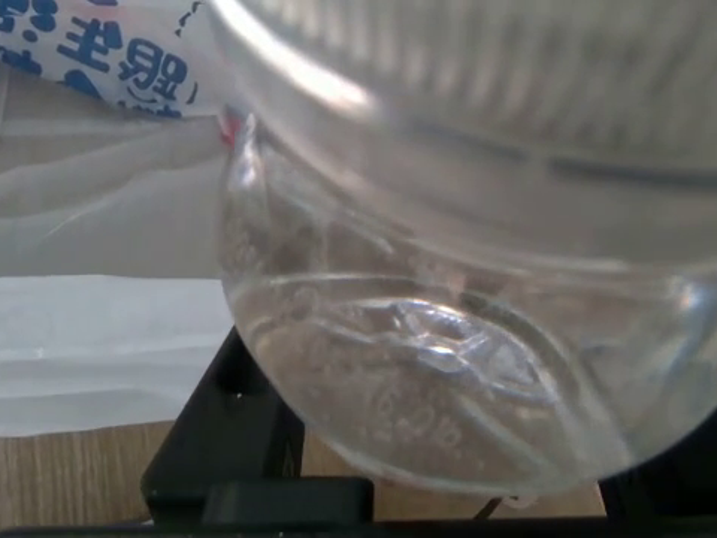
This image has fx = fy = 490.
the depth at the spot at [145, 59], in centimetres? about 25.3 cm
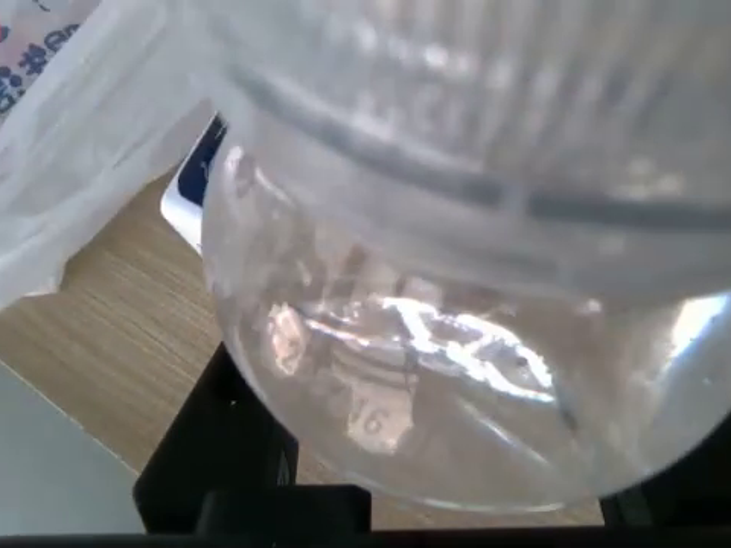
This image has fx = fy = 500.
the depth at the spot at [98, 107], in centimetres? about 27.1 cm
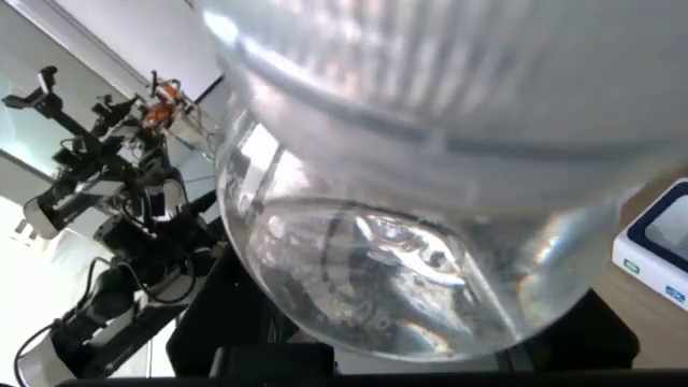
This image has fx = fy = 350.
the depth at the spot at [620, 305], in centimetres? about 43.8 cm
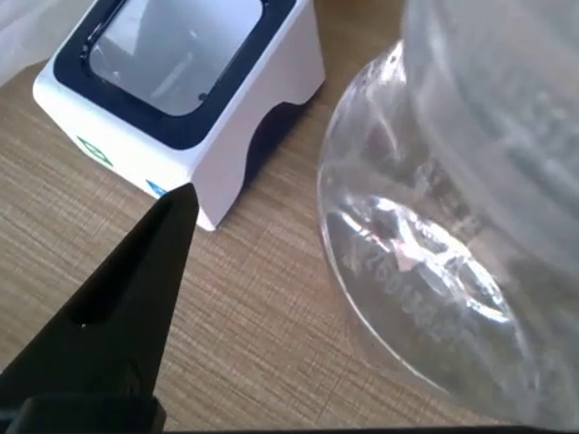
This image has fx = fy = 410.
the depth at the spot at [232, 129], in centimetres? about 17.9 cm
